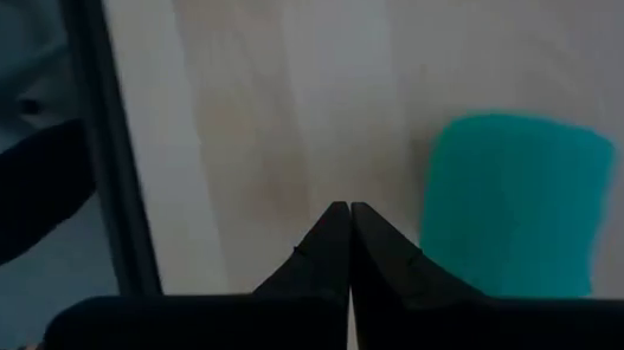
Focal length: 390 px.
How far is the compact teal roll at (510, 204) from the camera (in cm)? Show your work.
Physical size ≈ 6.6 cm
Edge pixels: (426, 189), (600, 221)
Size in pixels = √((600 - 426)² + (221 - 189)²) = 177 px
Depth = focal length · physical size / size in pixels = 390 · 6.6 / 177 = 14.5 cm
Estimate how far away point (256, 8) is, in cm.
15.5
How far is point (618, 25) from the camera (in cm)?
13.7
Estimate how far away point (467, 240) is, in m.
0.152
